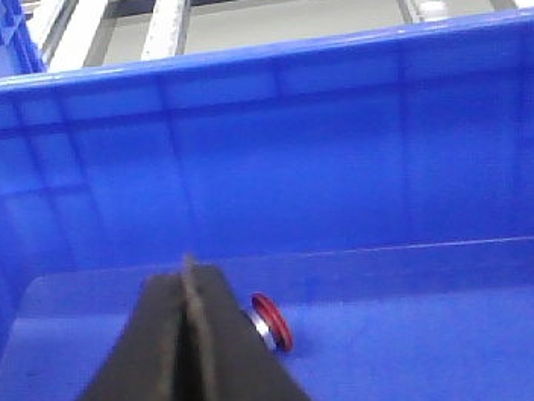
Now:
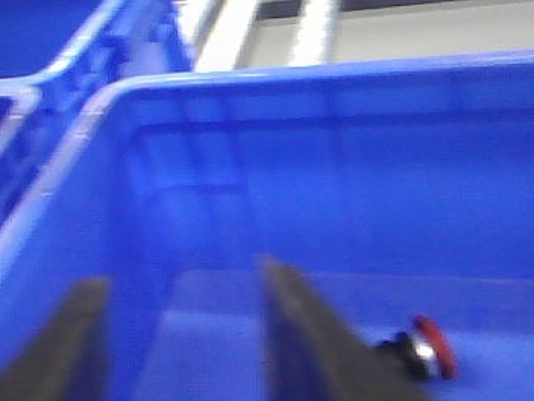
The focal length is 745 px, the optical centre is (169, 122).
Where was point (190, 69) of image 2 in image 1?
[38, 71]
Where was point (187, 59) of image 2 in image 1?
[34, 62]
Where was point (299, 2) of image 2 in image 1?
out of view
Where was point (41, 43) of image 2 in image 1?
out of view
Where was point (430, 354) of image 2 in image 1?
[268, 329]
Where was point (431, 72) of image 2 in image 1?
[251, 61]
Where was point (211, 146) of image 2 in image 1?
[50, 148]
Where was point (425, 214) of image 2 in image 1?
[260, 198]
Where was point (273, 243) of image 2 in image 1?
[122, 240]
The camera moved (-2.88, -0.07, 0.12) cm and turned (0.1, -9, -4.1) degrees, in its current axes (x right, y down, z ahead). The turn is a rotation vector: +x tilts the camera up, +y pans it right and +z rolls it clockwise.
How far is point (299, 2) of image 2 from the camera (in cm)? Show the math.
In image 1: out of view, so can't triangulate
Depth by eye ≈ 108.1 cm
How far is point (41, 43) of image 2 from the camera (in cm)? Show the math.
In image 1: out of view, so can't triangulate
Depth by eye ≈ 86.8 cm
